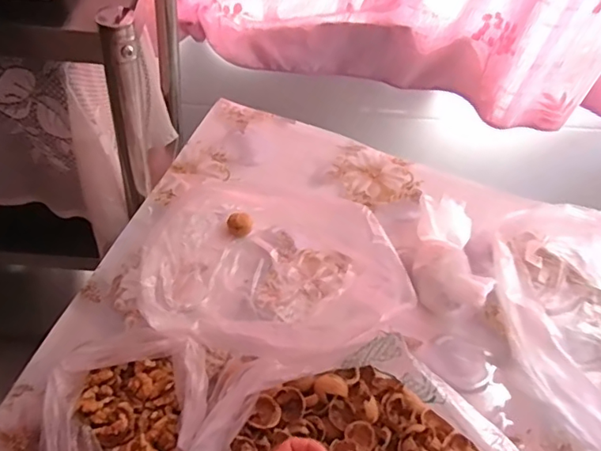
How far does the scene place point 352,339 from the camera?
0.464 meters

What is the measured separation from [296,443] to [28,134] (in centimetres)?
46.2

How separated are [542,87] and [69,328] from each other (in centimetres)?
95.5

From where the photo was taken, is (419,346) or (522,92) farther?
(522,92)

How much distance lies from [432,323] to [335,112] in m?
0.932

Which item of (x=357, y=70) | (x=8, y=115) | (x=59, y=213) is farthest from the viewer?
(x=357, y=70)

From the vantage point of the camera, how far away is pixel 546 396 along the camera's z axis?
1.874ft

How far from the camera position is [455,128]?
1.514 m

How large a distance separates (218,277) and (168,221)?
136mm

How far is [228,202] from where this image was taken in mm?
552

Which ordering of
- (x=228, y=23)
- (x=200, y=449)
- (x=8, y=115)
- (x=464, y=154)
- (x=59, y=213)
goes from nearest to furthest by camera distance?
(x=200, y=449)
(x=8, y=115)
(x=59, y=213)
(x=228, y=23)
(x=464, y=154)

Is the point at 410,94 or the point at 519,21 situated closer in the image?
the point at 519,21

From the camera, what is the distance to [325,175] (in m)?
0.743

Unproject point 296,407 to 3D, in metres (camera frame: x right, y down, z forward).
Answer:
(-0.007, 0.179, 0.502)

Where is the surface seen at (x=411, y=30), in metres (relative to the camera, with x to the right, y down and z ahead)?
(0.215, -0.390, 1.050)

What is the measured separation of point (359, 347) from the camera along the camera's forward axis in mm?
479

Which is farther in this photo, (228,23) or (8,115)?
(228,23)

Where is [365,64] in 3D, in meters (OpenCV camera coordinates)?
(0.133, -0.344, 1.111)

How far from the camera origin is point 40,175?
24.21 inches

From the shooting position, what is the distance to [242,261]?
0.630m

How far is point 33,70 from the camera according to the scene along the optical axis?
0.549 meters

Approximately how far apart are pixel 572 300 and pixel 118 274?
559mm

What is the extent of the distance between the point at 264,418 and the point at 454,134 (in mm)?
1222
